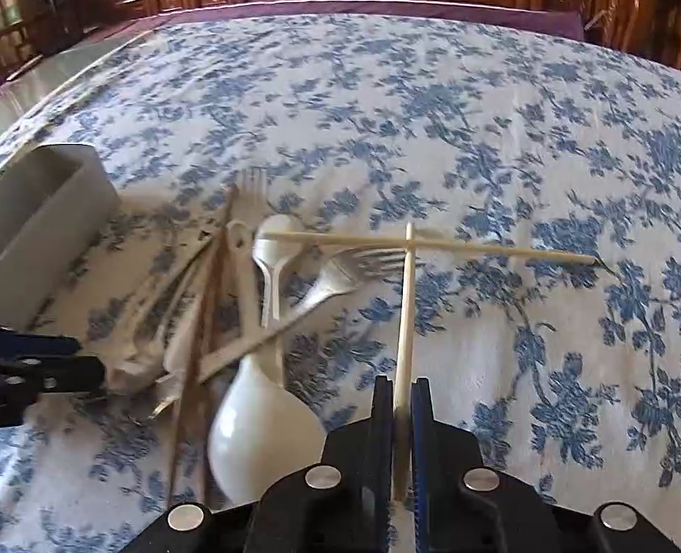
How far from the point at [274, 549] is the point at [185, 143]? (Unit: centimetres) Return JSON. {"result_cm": 39.1}
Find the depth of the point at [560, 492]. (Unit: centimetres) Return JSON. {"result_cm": 15.6}
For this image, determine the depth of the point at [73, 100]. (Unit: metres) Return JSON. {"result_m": 0.560}
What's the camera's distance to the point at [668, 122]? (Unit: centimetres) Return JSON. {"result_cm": 35.0}
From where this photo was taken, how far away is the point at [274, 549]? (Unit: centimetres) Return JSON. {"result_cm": 6.0}
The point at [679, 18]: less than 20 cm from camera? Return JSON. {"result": false}
